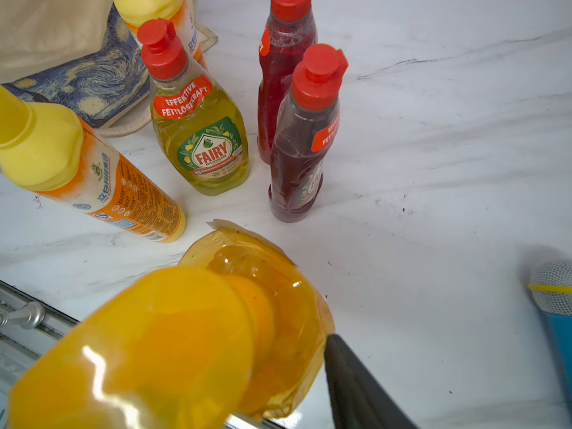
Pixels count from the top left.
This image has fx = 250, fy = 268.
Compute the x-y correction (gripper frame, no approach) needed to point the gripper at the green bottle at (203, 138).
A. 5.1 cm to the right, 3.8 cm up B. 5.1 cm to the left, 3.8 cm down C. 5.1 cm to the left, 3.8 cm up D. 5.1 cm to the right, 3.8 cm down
C

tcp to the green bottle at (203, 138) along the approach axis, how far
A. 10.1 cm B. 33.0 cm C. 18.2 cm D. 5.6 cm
C

